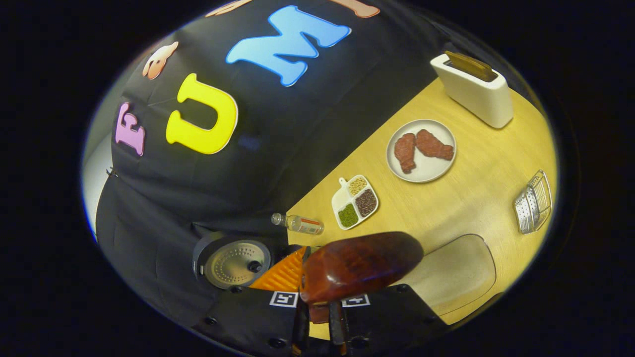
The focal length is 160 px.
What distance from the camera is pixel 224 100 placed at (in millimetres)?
398

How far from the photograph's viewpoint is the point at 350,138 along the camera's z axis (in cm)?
62.4

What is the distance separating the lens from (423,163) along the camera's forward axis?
35.8 cm

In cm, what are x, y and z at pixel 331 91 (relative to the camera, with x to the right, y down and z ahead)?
(4.6, -36.2, 47.4)

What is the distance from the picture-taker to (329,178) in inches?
26.42

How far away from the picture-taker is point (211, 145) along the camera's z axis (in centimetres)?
50.1

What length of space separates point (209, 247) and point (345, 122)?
0.62m

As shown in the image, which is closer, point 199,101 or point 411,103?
point 199,101

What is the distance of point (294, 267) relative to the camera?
0.328ft

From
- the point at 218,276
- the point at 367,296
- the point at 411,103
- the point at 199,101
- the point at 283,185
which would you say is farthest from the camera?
the point at 283,185

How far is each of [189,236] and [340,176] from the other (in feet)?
3.20

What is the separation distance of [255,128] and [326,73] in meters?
0.34

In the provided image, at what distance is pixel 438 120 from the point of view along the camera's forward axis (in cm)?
34.3

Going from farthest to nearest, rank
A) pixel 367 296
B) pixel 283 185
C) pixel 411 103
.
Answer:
pixel 283 185 → pixel 411 103 → pixel 367 296

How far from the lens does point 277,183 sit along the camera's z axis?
71.7 centimetres

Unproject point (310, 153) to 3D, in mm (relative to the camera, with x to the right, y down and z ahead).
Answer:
(-34, -135, 641)

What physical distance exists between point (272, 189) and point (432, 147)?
672 mm

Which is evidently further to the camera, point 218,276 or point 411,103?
point 411,103

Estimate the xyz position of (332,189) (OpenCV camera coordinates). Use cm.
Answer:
(5.6, 3.2, 62.8)

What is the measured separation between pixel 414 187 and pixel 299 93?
492 mm

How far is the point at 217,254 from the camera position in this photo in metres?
0.26

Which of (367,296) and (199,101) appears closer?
(367,296)

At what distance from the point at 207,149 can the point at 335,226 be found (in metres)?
0.60
